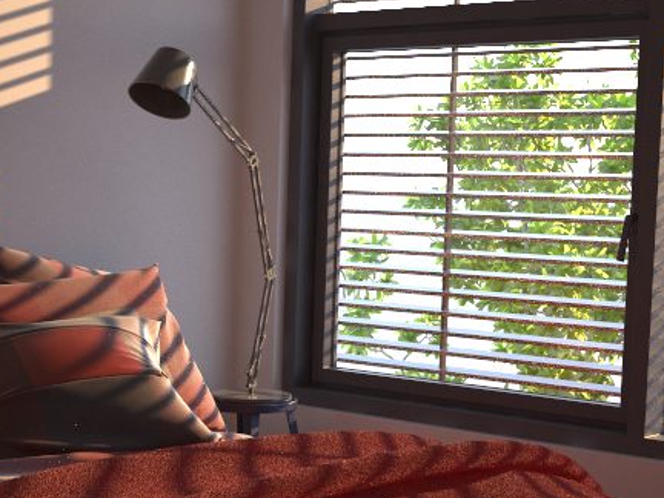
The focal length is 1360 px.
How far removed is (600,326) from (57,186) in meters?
1.84

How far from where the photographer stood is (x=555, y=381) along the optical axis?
14.8 feet

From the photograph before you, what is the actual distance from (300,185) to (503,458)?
223 cm

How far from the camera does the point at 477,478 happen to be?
3.04 m

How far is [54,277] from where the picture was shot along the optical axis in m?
4.16

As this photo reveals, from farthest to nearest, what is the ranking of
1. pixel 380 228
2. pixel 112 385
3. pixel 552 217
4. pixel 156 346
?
pixel 380 228 → pixel 552 217 → pixel 156 346 → pixel 112 385

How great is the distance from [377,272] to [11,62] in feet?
4.81

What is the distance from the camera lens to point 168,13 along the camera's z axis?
194 inches

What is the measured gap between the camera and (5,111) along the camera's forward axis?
14.5 feet

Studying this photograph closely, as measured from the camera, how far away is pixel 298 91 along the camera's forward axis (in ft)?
16.7

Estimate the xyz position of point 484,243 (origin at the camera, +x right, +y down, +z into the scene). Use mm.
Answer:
(530, -19, 4697)

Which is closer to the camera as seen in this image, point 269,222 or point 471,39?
point 471,39

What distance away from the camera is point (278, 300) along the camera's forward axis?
5126mm

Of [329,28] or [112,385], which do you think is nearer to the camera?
[112,385]

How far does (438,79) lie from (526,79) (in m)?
0.37

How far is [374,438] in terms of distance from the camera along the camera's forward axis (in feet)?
10.6

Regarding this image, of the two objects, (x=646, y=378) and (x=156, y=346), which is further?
(x=646, y=378)

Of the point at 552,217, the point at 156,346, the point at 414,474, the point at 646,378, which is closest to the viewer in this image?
the point at 414,474

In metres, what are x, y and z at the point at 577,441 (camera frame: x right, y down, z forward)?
(0.79, 0.62, 4.31)

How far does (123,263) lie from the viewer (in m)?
4.80

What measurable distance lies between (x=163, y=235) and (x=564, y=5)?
1627 mm

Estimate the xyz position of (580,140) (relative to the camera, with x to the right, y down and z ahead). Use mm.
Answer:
(816, -357, 4451)

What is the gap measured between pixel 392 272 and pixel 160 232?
2.75 feet
